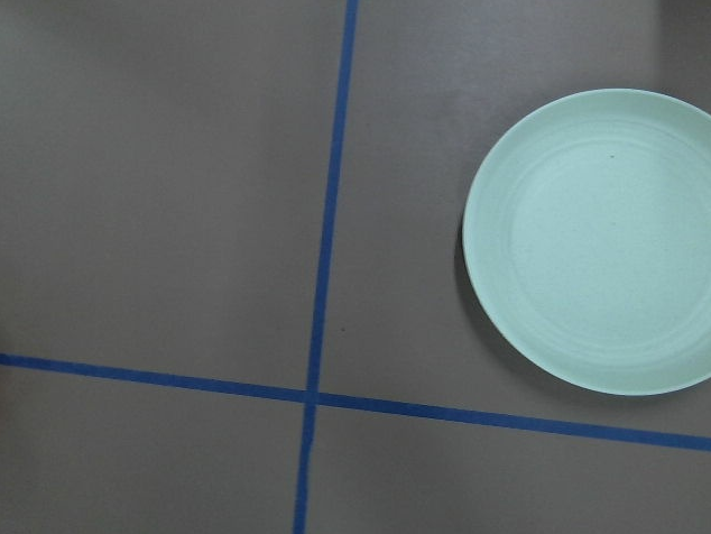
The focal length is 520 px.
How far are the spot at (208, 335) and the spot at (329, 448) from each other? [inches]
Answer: Estimated: 5.4 in.
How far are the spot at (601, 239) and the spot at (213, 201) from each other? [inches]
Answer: Estimated: 12.7 in.
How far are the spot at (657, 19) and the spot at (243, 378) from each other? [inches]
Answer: Estimated: 17.9 in.
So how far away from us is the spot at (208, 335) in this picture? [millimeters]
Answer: Somewhere near 441 mm.
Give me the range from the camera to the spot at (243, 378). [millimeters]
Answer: The spot at (243, 378) sits about 434 mm away.
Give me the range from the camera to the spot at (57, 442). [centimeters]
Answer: Roughly 44.7 cm.
